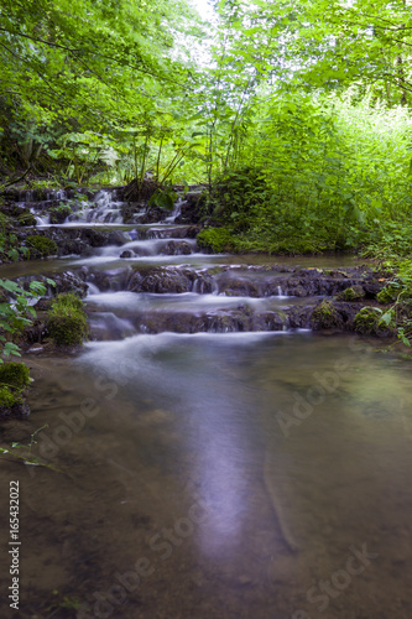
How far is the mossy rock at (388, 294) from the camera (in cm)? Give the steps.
Edges: (377, 294), (399, 294)
Real span ≈ 27.5 cm
Span in pixels = 399 - 377 = 22 px
Focal length ≈ 390 px
Distance = focal length × real span / span in pixels = 390 × 27.5 / 22 = 487.5 cm
